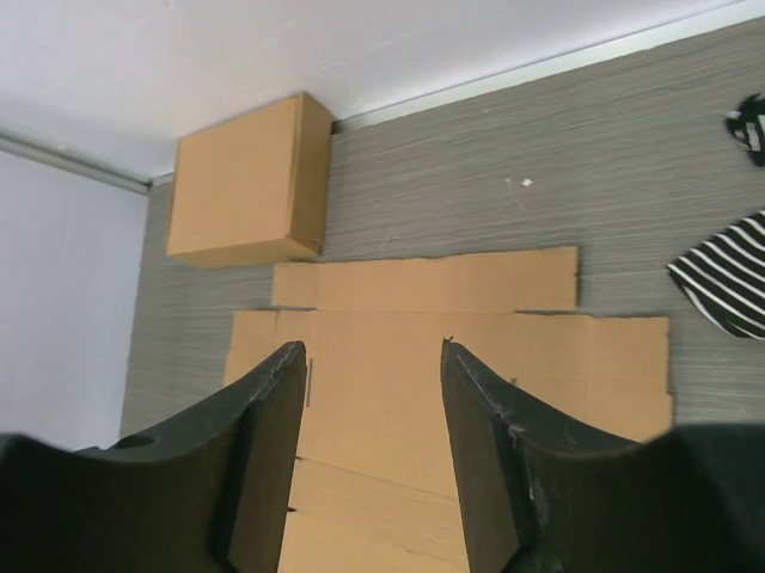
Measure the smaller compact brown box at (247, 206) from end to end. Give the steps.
Physical size ≈ 20.8 cm
Edges: (243, 265), (254, 111)
Size in the image = √((254 − 243)² + (265 − 111)²) = 154 px
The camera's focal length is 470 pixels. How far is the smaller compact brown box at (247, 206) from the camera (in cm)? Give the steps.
Depth = focal length × physical size ÷ size in the image = 470 × 20.8 ÷ 154 = 63.5 cm
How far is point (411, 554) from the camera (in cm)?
46.7
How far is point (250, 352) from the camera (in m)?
0.648
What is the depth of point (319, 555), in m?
0.531
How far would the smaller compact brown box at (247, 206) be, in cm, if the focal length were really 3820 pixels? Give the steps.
Depth = focal length × physical size ÷ size in the image = 3820 × 20.8 ÷ 154 = 515.9 cm
